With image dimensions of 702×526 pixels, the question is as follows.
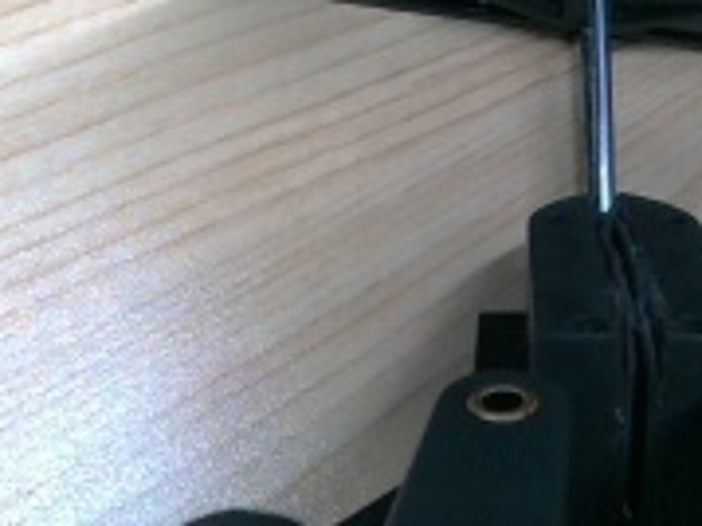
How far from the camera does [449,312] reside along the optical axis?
11.5 centimetres

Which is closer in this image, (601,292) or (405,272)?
(601,292)

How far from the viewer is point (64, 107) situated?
138 millimetres

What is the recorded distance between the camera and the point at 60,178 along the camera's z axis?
0.431 feet

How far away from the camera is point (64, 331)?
0.391 feet

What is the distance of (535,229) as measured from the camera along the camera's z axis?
0.300ft

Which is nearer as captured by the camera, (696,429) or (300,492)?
(696,429)

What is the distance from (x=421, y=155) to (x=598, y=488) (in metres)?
0.07

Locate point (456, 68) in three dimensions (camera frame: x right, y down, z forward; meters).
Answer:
(0.017, -0.031, 0.136)

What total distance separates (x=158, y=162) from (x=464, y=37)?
52 mm

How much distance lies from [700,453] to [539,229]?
0.099ft

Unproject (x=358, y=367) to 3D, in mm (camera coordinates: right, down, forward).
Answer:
(2, 13, 113)

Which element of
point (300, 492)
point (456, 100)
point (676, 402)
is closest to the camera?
point (676, 402)

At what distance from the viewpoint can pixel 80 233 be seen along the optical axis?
0.415 feet

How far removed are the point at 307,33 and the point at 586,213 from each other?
0.07 meters

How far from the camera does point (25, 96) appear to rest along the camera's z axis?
0.14 m

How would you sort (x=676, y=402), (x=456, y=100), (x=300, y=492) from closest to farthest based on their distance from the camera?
(x=676, y=402)
(x=300, y=492)
(x=456, y=100)

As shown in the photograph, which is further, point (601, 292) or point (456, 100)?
point (456, 100)

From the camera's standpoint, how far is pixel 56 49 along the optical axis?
0.14 meters

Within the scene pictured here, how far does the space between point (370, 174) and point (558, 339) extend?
0.193 ft

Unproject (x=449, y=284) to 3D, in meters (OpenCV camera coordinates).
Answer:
(0.014, 0.003, 0.117)

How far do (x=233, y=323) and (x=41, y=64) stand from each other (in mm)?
56

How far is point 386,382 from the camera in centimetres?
11.1
